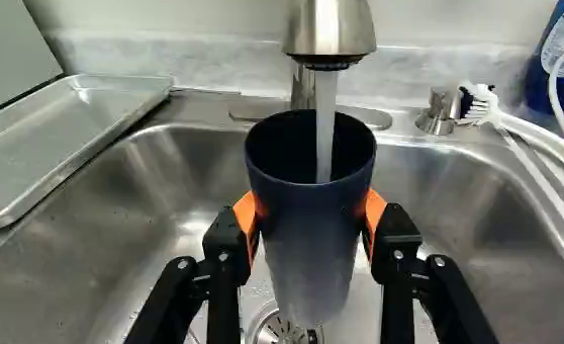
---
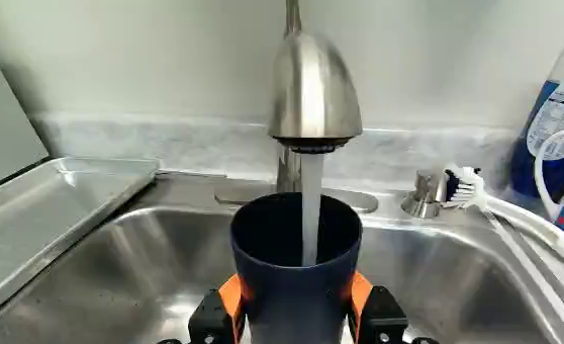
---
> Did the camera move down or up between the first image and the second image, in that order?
Up.
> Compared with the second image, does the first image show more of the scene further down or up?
Down.
